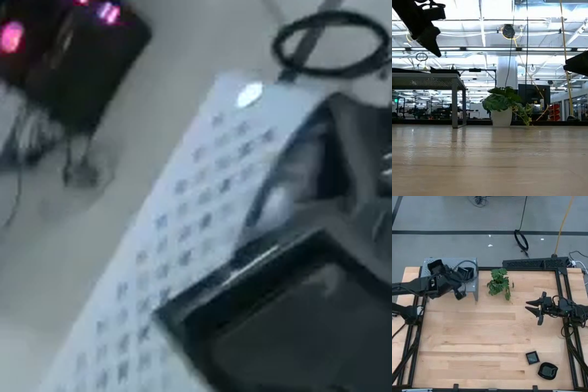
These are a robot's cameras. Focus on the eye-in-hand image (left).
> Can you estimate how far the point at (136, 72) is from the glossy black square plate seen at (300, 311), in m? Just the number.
2.32
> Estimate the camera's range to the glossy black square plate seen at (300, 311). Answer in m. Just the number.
0.15
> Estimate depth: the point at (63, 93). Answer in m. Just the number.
2.39
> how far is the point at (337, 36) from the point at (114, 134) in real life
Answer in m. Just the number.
0.93
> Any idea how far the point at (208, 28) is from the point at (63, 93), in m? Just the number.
0.55
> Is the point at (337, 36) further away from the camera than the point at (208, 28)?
no
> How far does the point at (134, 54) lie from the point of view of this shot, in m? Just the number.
2.45
